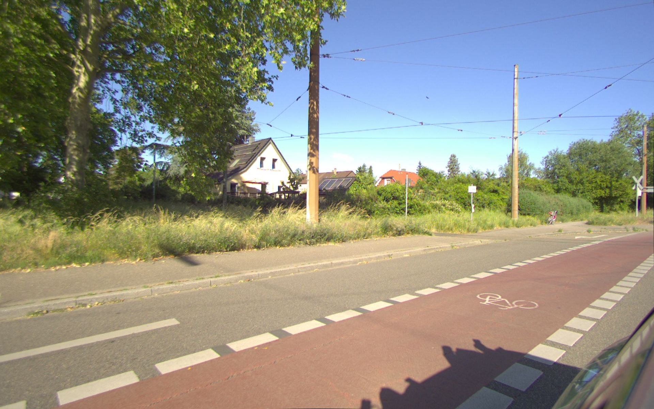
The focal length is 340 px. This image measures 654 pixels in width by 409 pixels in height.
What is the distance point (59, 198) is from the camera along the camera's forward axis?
29.7ft

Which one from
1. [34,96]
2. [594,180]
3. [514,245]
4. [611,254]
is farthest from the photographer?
[594,180]

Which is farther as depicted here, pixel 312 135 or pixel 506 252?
pixel 312 135

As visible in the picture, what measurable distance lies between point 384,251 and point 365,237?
259 centimetres

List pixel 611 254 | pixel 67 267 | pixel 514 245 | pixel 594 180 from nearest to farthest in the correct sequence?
pixel 67 267 → pixel 611 254 → pixel 514 245 → pixel 594 180

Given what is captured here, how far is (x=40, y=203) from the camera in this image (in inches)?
362

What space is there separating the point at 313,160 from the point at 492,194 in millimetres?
23969

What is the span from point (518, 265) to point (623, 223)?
26.9 meters

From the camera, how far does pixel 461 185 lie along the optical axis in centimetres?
2768

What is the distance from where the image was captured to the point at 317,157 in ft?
41.6

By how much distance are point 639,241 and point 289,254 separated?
14.9 m

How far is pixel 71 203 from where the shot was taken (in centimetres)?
946

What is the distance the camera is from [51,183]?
30.1ft

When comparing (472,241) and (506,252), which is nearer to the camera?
(506,252)

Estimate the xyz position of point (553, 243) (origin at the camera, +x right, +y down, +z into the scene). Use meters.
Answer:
(8.94, 1.59, 13.11)

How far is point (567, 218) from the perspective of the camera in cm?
2764

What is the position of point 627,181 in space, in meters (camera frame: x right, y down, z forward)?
(37.34, -2.21, 41.34)

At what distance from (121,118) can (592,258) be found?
18.7 meters

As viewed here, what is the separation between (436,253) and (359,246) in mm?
2340

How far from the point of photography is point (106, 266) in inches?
265

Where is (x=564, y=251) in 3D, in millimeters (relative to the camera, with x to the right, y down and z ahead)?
(7666, 1562, 10715)

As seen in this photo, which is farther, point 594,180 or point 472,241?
point 594,180

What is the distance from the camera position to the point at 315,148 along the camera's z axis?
12690 millimetres
